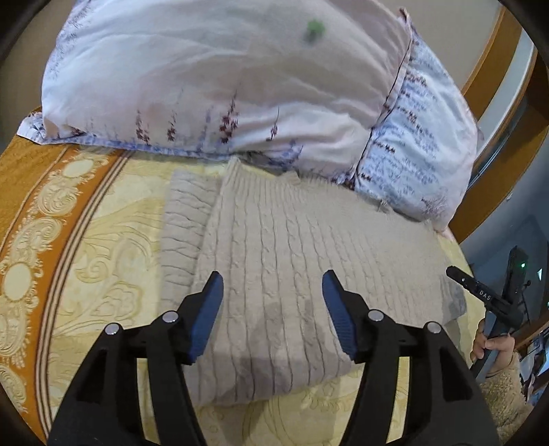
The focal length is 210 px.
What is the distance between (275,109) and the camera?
0.224 metres

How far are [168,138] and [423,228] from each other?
1.603 ft

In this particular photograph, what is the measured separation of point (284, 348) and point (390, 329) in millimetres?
85

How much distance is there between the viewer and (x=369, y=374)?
4.8 centimetres

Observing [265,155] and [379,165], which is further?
[379,165]

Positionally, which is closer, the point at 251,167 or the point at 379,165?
the point at 251,167

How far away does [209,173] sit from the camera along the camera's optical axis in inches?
9.42

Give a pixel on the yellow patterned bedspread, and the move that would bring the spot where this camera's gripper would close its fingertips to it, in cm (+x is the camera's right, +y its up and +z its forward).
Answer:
(113, 247), offset (-13.1, 1.6, 0.6)

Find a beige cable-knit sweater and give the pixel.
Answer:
[309, 247]

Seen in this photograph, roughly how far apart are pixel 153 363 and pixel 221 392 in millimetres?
68

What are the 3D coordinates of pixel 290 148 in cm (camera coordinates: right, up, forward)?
(2.2, 9.6, 25.7)

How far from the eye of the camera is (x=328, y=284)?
0.111m

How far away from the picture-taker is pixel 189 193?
0.612ft

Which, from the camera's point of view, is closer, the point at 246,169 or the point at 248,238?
the point at 248,238

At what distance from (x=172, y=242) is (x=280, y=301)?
97mm

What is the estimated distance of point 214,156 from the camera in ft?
0.817

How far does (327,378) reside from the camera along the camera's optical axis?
0.403 ft

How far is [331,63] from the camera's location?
19.2cm

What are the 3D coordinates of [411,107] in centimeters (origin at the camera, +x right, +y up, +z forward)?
(24.7, 20.9, 27.4)
